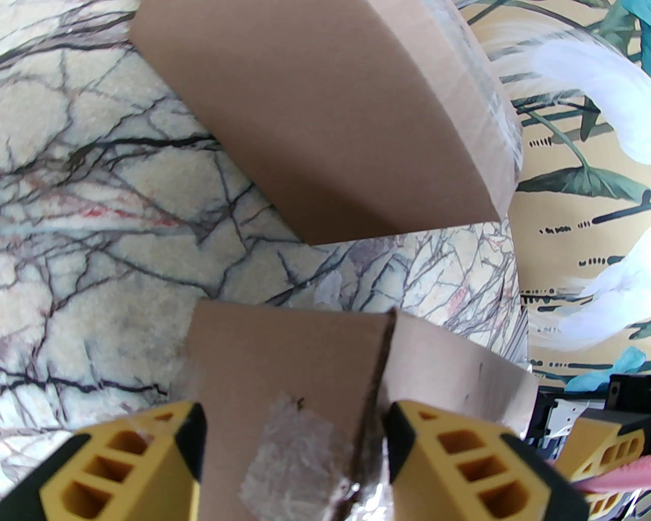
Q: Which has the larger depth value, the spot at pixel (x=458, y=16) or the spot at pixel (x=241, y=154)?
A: spot at pixel (x=241, y=154)
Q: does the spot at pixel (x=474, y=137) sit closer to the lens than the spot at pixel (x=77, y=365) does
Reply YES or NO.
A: YES.
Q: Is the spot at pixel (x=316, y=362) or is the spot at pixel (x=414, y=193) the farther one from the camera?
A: spot at pixel (x=414, y=193)
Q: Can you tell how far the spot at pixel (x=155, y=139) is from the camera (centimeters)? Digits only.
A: 21.3
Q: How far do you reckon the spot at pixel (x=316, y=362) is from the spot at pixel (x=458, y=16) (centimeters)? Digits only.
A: 22.1
